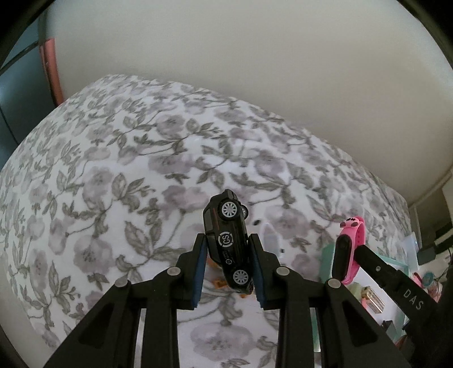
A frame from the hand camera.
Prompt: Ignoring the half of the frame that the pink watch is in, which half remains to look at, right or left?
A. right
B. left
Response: B

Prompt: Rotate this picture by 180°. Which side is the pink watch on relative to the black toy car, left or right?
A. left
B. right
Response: A

